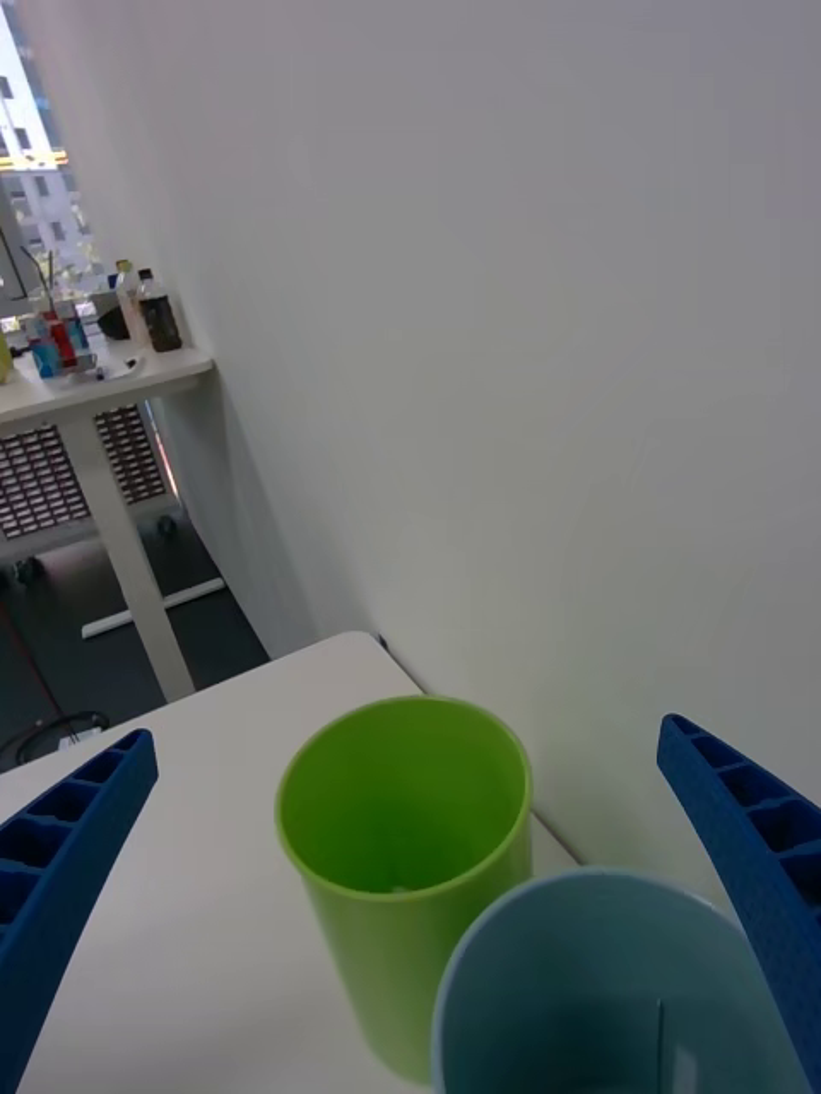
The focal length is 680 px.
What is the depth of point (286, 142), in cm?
68.6
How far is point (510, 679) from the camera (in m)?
0.64
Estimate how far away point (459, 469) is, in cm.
59.1
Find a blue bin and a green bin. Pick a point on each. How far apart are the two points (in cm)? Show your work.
Blue bin: at (590, 982), depth ≈ 37.7 cm
Green bin: at (394, 833), depth ≈ 55.1 cm
Offset in the image plane ≈ 11.4 cm
Depth offset = 55.1 - 37.7 = 17.4 cm
Straight-line distance = √(offset in the image plane² + depth offset²) = √(11.4² + 17.4²) = 20.8 cm
